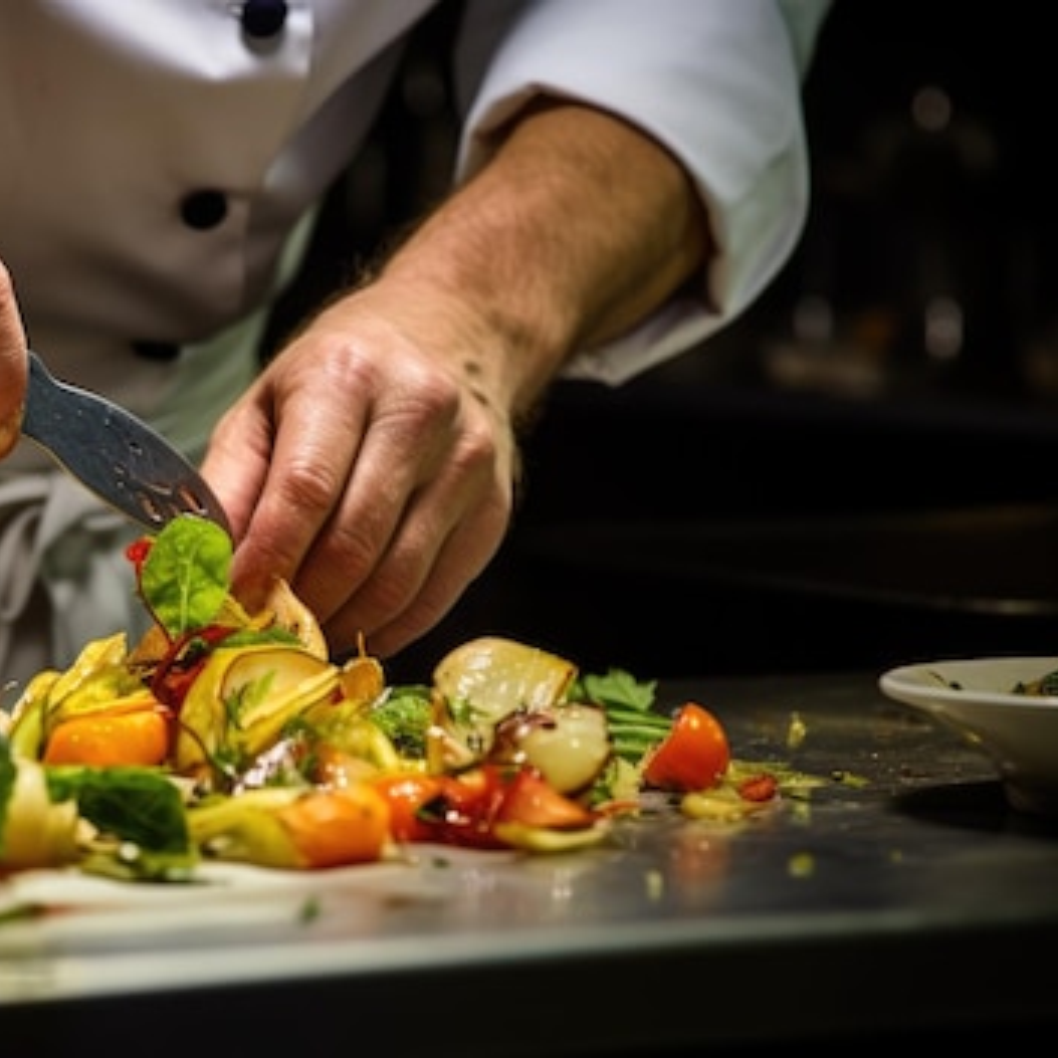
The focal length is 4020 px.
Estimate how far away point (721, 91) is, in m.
1.609
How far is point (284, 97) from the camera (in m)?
1.585
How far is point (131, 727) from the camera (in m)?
1.185
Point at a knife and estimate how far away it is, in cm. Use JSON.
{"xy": [116, 453], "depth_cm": 129.7}
